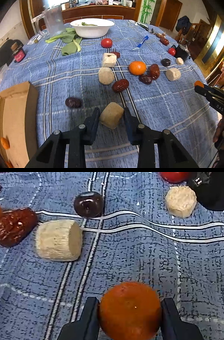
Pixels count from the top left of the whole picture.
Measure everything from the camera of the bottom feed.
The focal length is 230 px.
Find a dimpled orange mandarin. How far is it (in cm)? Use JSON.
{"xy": [130, 312], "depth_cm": 10.3}
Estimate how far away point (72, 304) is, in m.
0.158
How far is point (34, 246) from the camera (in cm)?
19.3
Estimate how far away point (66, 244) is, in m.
0.160
